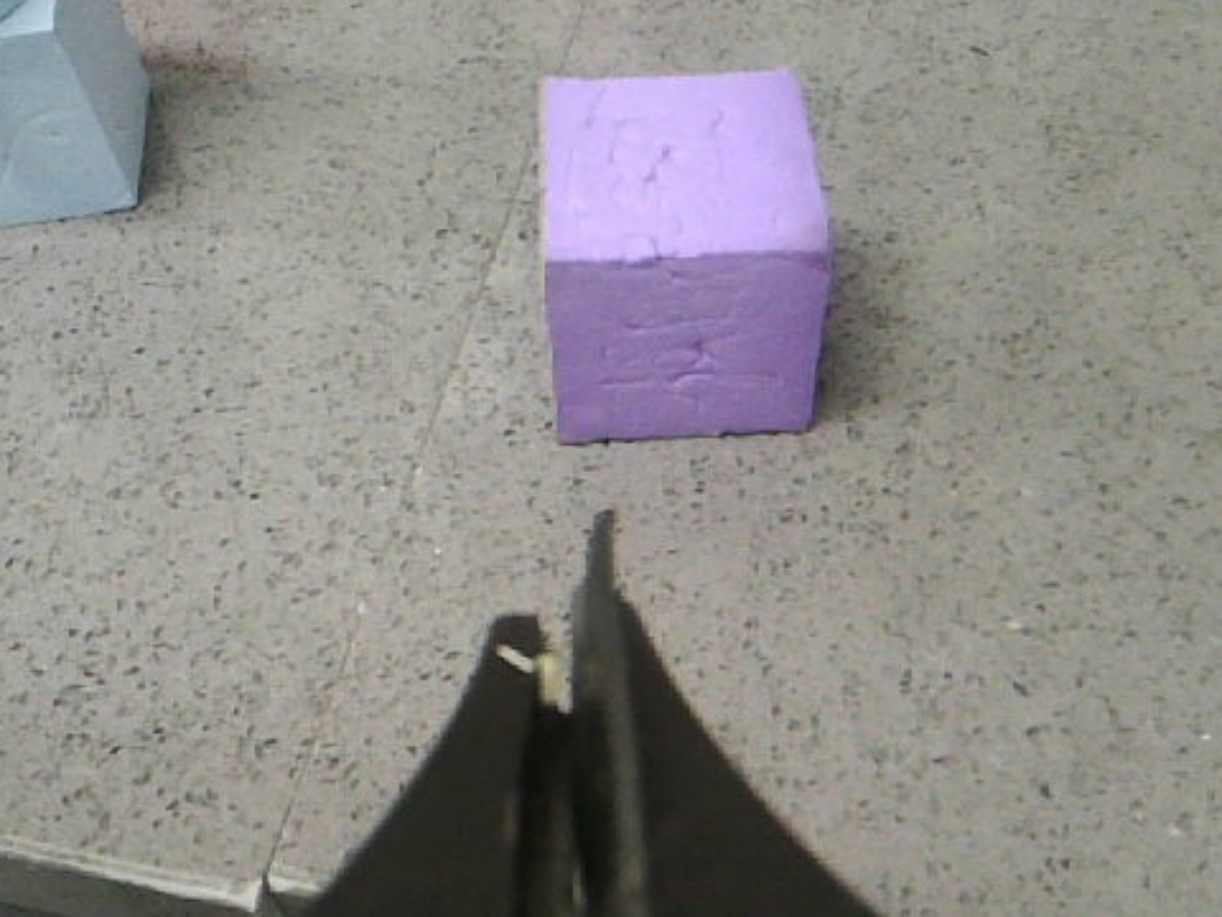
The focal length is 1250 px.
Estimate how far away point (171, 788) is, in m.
0.24
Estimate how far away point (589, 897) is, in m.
0.09
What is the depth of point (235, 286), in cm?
33.5
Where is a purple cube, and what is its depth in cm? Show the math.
Location: (686, 194)
Edges: (681, 77), (695, 433)
Apparent size = sqrt((695 - 681)^2 + (433 - 77)^2) = 356 px
True size ≈ 8.0 cm
Depth = focal length * true size / apparent size = 1250 * 8.0 / 356 = 28.1 cm
